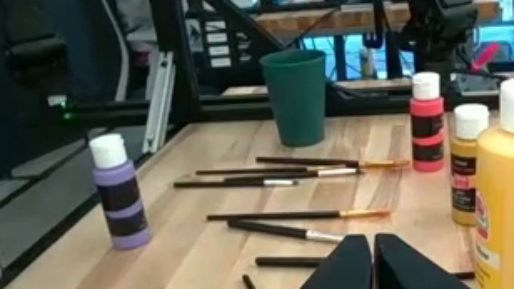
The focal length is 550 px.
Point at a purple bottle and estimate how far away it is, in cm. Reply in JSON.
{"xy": [115, 171], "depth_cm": 45.7}
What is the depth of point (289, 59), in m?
0.673
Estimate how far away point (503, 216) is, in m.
0.273
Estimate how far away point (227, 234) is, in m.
0.489
